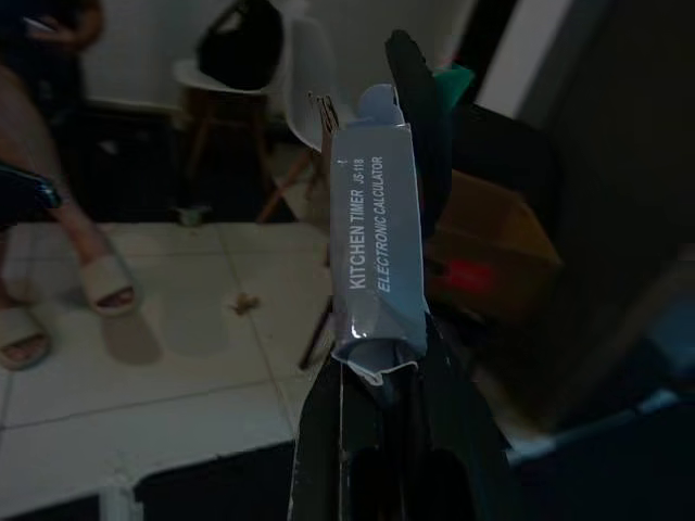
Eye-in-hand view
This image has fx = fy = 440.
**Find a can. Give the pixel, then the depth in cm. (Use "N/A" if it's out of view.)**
N/A

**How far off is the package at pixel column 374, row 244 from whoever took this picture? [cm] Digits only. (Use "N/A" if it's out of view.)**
8.7

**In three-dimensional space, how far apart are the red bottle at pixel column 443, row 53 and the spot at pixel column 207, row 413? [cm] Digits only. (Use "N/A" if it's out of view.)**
N/A

